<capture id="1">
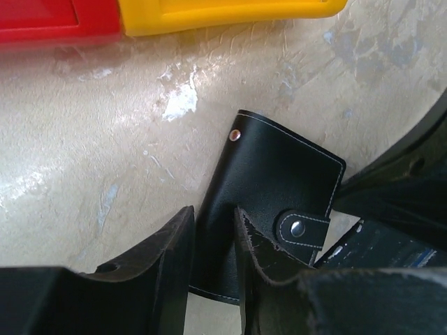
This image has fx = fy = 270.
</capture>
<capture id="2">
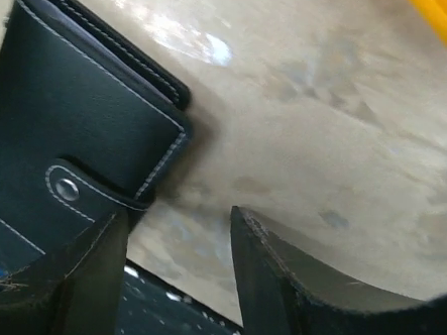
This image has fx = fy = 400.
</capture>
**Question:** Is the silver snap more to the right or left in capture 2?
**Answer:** left

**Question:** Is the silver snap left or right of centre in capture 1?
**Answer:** right

